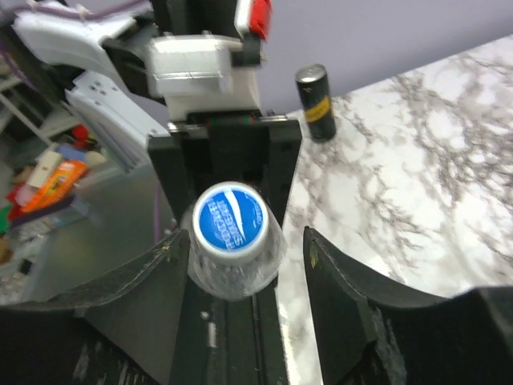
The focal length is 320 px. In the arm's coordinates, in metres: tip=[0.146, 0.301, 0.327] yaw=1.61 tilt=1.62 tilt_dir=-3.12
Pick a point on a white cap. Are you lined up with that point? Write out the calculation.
White cap: pixel (230, 214)
Spot straight below the gripper: (245, 235)
Gap right in the picture ≈ 0.005 m, after correcting for the viewing angle (in raw pixels, the point is left of the landing spot)
Gap up in the picture ≈ -0.011 m, after correcting for the viewing angle (in raw pixels, the point is above the landing spot)
Picture right, in the arm's axes = (cos(yaw), sin(yaw)) = (cos(1.61), sin(1.61)) = (-0.039, 0.999)
Picture up, in the arm's axes = (-sin(yaw), cos(yaw)) = (-0.999, -0.039)
Move = gap right * picture right + gap up * picture up = 0.005 * (-0.039, 0.999) + (-0.011) * (-0.999, -0.039) = (0.011, 0.005) m
Goal = tip + move = (0.146, 0.301) + (0.011, 0.005) = (0.157, 0.306) m
Distance to move = sqrt(0.011^2 + 0.005^2) = 0.012 m
Lined up (within 0.02 m)? 0.012 < 0.02, so yes
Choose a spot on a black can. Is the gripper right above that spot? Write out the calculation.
Black can: pixel (313, 83)
Spot straight below the gripper: (245, 235)
Gap right in the picture ≈ 0.051 m
Gap up in the picture ≈ 0.412 m
Picture right, in the arm's axes = (cos(yaw), sin(yaw)) = (cos(1.61), sin(1.61)) = (-0.039, 0.999)
Picture up, in the arm's axes = (-sin(yaw), cos(yaw)) = (-0.999, -0.039)
Move = gap right * picture right + gap up * picture up = 0.051 * (-0.039, 0.999) + 0.412 * (-0.999, -0.039) = (-0.414, 0.035) m
Goal = tip + move = (0.146, 0.301) + (-0.414, 0.035) = (-0.268, 0.336) m
Distance to move = sqrt((-0.414)^2 + 0.035^2) = 0.415 m
Lined up (within 0.02 m)? 0.415 >= 0.02, so no
